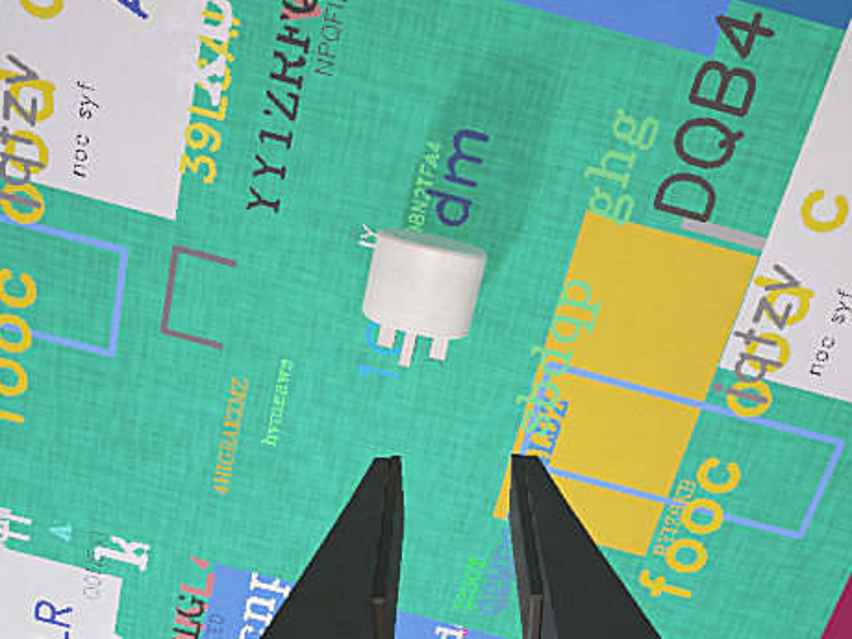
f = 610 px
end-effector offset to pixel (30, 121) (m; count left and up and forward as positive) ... [0.173, 0.042, 0.175]
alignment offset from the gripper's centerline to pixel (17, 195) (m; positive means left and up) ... [0.183, 0.013]
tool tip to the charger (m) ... 0.109
